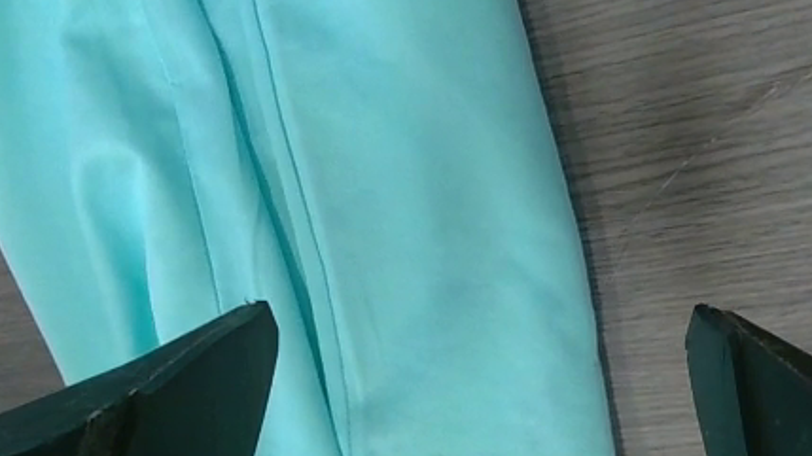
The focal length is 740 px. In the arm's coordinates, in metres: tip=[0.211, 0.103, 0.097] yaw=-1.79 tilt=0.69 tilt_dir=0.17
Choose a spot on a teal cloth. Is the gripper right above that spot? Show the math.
Teal cloth: at (212, 21)
Where the gripper would land: (564, 238)
Gap right in the picture ≈ -0.115 m
Gap up in the picture ≈ 0.064 m
Picture right, in the arm's axes = (cos(yaw), sin(yaw)) = (cos(-1.79), sin(-1.79)) = (-0.217, -0.976)
Picture up, in the arm's axes = (-sin(yaw), cos(yaw)) = (0.976, -0.217)
Move = gap right · picture right + gap up · picture up = -0.115 · (-0.217, -0.976) + 0.064 · (0.976, -0.217) = (0.087, 0.098) m
Target = tip + move = (0.211, 0.103) + (0.087, 0.098) = (0.298, 0.201) m
Length of the move = √(0.087² + 0.098²) = 0.131 m
Lined up (within 0.02 m)? 0.131 ≥ 0.02, so no
